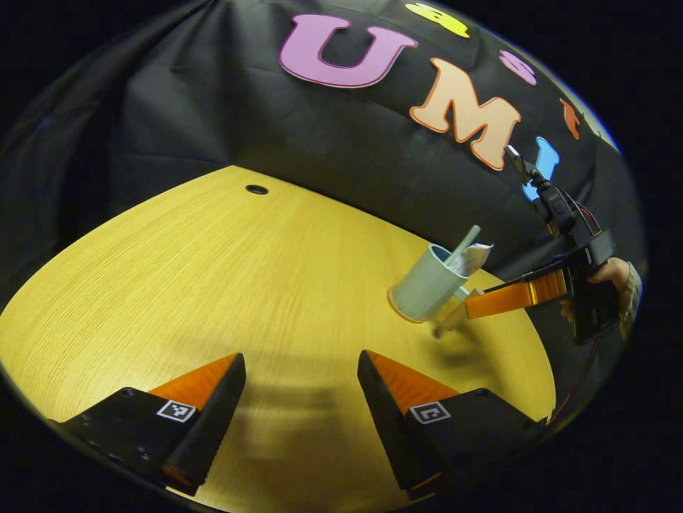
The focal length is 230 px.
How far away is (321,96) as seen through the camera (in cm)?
40.3

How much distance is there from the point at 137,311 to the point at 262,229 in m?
0.243

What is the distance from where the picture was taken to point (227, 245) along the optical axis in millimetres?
277

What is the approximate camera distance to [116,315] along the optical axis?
0.119 metres

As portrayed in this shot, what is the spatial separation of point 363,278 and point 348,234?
5.67 inches

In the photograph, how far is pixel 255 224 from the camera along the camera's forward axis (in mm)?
353

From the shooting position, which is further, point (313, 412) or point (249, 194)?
point (249, 194)

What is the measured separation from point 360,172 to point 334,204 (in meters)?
0.123

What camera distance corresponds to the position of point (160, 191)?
441mm

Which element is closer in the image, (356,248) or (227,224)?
(227,224)

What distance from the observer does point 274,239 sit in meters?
0.345

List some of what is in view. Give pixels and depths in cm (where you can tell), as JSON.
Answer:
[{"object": "toothpaste", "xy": [472, 258]}, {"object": "wooden table", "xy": [249, 284], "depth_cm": 24.5}, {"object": "pale cup", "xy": [425, 287], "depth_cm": 31.5}]

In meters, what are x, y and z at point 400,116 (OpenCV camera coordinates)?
(0.159, -0.379, 0.440)

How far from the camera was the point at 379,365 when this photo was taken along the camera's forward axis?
127 mm

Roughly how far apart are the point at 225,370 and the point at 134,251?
0.203m

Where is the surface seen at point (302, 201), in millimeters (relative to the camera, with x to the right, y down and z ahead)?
(-90, -147, 513)

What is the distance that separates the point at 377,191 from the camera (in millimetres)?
563

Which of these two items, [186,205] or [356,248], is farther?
[356,248]
